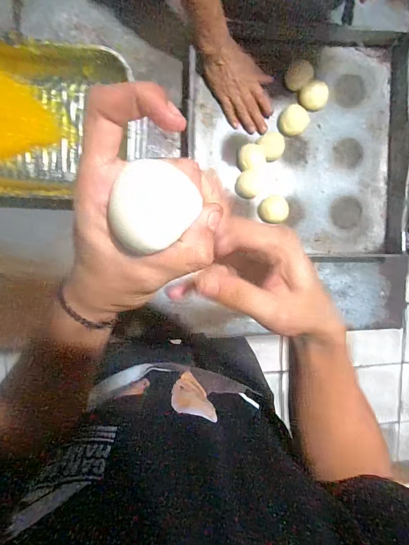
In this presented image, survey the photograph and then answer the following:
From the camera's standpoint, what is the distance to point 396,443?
1.602 metres

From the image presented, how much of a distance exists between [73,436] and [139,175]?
30.3cm

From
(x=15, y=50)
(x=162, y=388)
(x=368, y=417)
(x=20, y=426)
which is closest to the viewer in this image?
(x=20, y=426)

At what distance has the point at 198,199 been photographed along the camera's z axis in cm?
18.4

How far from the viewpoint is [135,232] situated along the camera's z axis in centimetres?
17.7

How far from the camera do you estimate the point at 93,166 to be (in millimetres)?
181

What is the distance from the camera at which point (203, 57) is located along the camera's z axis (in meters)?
0.648

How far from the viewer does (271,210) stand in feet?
2.367

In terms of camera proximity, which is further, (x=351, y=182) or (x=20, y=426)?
(x=351, y=182)

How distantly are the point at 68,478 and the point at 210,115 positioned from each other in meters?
0.653

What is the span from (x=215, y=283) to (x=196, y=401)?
197 millimetres

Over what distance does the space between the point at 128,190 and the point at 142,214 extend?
0.045 ft

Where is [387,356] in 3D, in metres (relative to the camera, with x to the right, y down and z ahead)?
(0.825, 0.379, 1.524)

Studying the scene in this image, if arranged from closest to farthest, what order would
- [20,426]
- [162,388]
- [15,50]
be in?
[20,426]
[162,388]
[15,50]

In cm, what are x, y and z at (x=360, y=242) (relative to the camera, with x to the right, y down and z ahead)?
(34.9, -6.8, 75.2)

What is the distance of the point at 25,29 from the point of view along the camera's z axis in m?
0.668

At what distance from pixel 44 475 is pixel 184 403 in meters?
0.147

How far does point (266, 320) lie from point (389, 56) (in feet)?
2.541

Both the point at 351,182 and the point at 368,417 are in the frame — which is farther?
the point at 351,182

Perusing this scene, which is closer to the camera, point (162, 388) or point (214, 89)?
point (162, 388)

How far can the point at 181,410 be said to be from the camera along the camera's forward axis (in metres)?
0.350

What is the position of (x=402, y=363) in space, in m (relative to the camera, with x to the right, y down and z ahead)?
(0.900, 0.414, 1.530)

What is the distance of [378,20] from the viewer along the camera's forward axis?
0.692 metres
